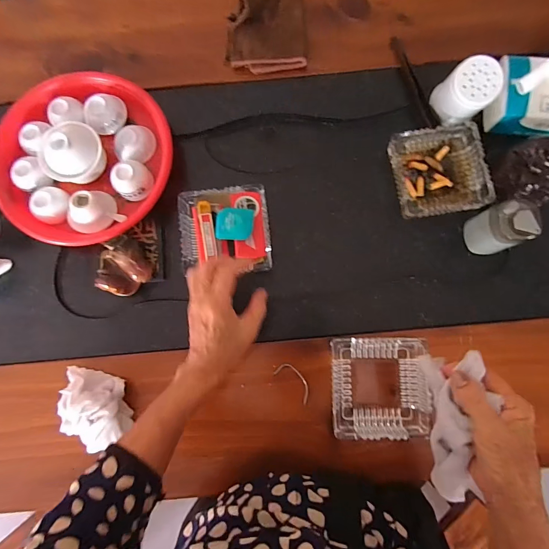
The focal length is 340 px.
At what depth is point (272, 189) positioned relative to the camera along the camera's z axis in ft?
1.654

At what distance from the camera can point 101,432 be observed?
0.436 meters

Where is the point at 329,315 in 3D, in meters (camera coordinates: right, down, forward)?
(0.079, 0.057, 0.481)

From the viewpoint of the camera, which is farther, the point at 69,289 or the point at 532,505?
the point at 69,289

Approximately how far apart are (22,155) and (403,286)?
596 millimetres

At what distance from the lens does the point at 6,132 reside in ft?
1.644

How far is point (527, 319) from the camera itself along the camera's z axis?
1.536 ft

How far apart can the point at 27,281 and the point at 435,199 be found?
23.94 inches

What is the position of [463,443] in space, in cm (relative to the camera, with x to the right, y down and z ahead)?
(17.3, 15.5, 31.0)

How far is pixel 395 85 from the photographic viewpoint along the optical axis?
0.519 meters

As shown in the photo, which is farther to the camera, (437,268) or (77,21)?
(77,21)

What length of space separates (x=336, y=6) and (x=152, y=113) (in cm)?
33.3

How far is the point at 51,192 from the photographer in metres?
0.493

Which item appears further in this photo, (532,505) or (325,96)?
(325,96)

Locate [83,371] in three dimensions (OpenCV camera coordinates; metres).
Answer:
(-0.259, 0.131, 0.472)

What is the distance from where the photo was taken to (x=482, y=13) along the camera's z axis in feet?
1.759

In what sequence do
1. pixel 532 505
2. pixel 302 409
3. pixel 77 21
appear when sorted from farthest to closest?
pixel 77 21
pixel 302 409
pixel 532 505

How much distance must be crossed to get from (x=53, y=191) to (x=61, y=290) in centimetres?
14.3

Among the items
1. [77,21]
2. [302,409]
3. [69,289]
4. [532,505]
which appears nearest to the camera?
[532,505]

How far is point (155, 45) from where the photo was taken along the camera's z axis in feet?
1.750

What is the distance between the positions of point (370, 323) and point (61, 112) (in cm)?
54.5

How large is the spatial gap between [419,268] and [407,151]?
17.4 centimetres

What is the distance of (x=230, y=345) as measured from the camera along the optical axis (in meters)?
0.354
